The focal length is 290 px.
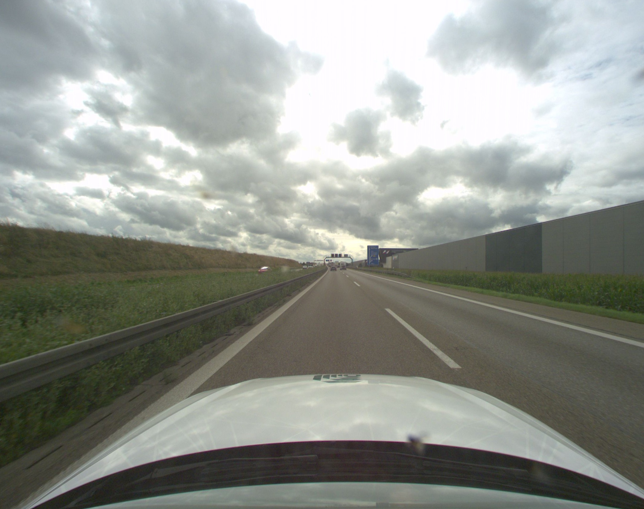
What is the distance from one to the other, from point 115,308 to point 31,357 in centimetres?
210

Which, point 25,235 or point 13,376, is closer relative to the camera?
point 13,376

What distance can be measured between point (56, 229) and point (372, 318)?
37281 mm

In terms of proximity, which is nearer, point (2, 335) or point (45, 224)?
point (2, 335)

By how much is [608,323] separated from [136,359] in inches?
405

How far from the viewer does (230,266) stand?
6395 cm

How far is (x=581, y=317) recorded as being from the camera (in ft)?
26.0

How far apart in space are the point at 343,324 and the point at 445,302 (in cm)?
591

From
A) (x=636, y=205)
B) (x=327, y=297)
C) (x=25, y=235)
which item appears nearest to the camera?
(x=327, y=297)

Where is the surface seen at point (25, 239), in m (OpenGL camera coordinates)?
(-25.35, 1.23, -26.02)

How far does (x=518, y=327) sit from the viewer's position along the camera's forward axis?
675cm

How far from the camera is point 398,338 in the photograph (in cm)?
596

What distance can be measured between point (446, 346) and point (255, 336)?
3.95m

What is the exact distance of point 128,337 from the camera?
13.0 feet

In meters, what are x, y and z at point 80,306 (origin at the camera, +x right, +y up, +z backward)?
(-3.64, -0.79, -4.52)

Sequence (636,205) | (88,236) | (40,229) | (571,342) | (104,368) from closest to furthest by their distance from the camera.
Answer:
1. (104,368)
2. (571,342)
3. (40,229)
4. (88,236)
5. (636,205)

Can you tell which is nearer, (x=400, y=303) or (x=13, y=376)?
(x=13, y=376)

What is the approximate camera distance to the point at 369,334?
6.33m

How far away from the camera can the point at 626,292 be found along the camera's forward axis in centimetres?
1338

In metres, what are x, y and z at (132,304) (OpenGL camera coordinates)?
(-3.14, -0.82, -4.93)

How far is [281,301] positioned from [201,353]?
6641 millimetres

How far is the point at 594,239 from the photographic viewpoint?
6115 centimetres

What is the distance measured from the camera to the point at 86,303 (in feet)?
15.7
